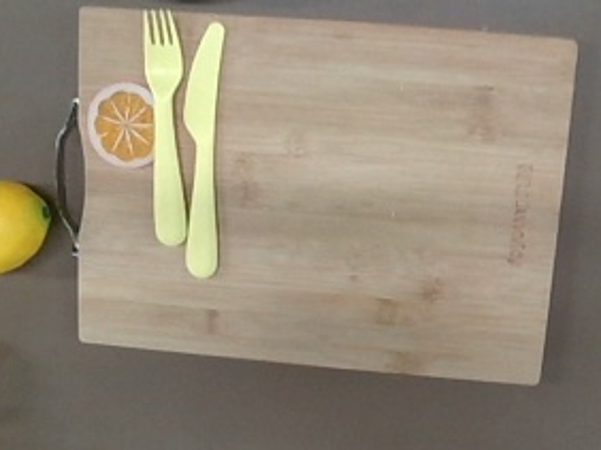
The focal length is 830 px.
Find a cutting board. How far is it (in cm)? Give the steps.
Location: (391, 154)
Edges: (86, 175), (560, 212)
Size in pixels = √((560 - 86)² + (212 - 175)²) = 475 px
True size ≈ 32.0 cm
Depth = focal length × true size / size in pixels = 830 × 32.0 / 475 = 55.9 cm
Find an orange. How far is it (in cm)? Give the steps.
Location: (120, 111)
Edges: (121, 84), (121, 165)
Size in pixels = 165 - 84 = 81 px
True size ≈ 5.4 cm
Depth = focal length × true size / size in pixels = 830 × 5.4 / 81 = 55.3 cm
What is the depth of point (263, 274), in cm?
56.9
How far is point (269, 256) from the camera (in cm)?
56.6
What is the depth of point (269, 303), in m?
0.572
